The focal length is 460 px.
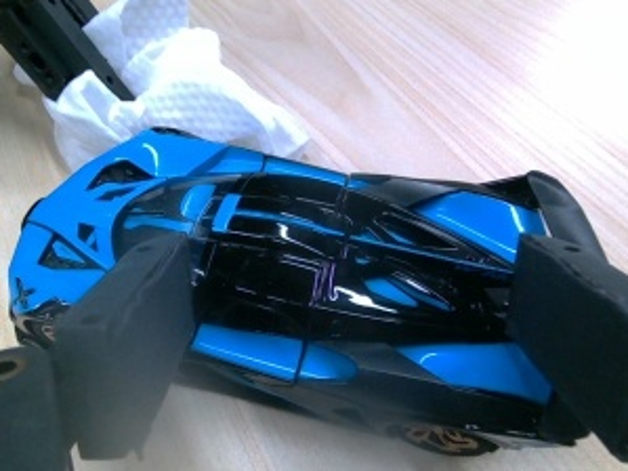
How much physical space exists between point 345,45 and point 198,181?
0.12 m

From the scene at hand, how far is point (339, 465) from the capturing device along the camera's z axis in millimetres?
108

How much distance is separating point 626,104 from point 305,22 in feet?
0.49

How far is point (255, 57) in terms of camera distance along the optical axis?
0.679ft

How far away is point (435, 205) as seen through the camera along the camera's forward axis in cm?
12.1

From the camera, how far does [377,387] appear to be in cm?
9.4

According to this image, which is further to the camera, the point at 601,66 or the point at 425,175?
the point at 601,66

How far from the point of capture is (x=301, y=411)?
0.377 ft

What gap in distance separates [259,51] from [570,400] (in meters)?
0.19

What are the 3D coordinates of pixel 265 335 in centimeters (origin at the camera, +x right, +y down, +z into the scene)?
(-1.1, 2.2, 10.1)

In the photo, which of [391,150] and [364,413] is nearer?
[364,413]

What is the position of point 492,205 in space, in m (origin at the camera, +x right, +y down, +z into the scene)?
(0.047, -0.008, 0.119)

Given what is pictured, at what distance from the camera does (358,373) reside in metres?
0.10

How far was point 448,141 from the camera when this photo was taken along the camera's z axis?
0.18 m

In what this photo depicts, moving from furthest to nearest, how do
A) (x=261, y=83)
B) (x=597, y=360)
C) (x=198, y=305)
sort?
(x=261, y=83)
(x=198, y=305)
(x=597, y=360)

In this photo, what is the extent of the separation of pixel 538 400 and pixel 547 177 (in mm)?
63

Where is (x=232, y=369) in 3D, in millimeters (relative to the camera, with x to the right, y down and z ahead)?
(-18, 29, 100)

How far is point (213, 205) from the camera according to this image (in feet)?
0.37

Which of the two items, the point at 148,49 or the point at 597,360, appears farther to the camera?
the point at 148,49

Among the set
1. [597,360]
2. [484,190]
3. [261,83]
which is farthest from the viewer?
[261,83]

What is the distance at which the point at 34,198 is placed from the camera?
0.15m

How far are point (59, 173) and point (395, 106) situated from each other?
0.432 ft

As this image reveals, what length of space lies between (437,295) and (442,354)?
0.042 feet
